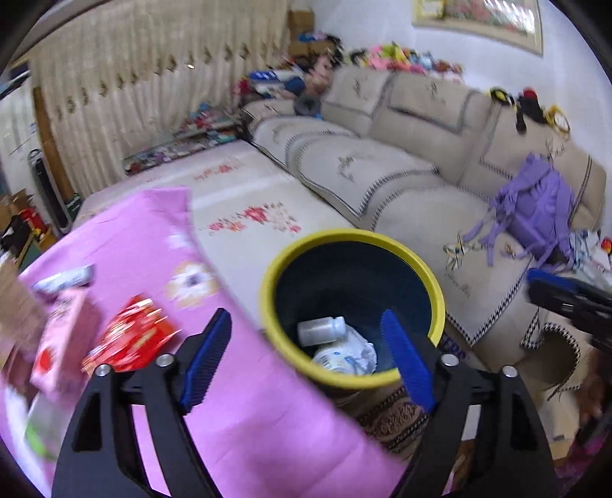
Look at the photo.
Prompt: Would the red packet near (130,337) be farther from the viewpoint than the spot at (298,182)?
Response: No

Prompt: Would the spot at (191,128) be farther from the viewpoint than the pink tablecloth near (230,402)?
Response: Yes

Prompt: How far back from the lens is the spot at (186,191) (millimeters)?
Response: About 375 mm

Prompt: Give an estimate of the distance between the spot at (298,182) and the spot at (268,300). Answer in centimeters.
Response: About 127.3 cm

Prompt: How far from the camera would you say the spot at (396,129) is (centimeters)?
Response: About 124.8 cm

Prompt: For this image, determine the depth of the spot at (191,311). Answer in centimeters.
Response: About 20.4 cm

